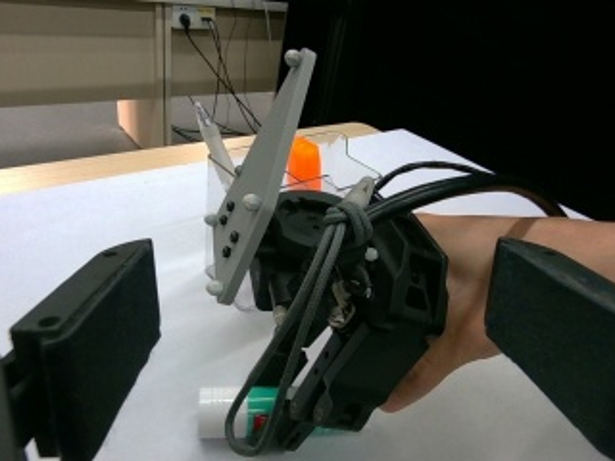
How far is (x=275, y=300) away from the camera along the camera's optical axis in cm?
15.0

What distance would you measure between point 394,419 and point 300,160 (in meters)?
0.173

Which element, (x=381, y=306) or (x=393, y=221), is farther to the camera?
(x=393, y=221)

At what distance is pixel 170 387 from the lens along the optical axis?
0.245 metres

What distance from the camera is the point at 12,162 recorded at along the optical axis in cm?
174.1

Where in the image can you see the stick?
[218,423]

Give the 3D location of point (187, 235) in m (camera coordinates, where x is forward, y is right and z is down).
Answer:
(0.372, -0.109, 0.004)

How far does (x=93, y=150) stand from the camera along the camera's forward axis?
1959 mm

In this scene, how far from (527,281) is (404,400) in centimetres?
12.4

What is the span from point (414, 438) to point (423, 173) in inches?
15.52

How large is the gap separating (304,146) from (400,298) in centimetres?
15.4

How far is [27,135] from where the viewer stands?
1.963 metres

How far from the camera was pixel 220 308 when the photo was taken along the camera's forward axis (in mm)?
306

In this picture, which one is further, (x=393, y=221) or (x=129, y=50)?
(x=129, y=50)

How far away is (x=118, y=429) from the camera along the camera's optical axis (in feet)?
0.719

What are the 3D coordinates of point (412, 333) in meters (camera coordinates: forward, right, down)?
(0.156, 0.038, 0.038)

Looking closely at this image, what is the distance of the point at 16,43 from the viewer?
4.278 feet
